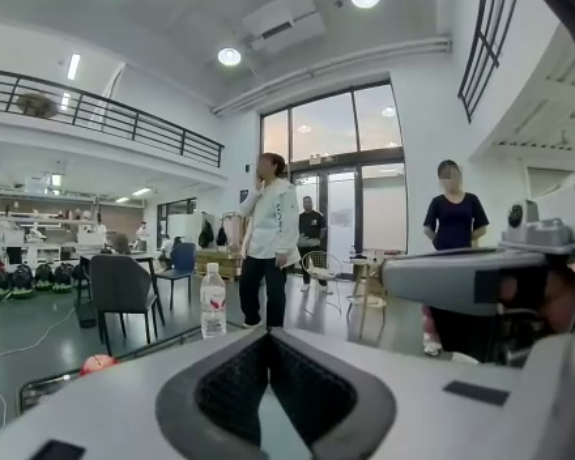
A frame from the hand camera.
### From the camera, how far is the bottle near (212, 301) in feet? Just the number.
1.6

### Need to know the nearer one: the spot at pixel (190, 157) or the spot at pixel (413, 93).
spot at pixel (413, 93)

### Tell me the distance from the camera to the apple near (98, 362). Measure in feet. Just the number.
0.7

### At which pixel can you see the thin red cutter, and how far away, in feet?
Thin red cutter not visible.

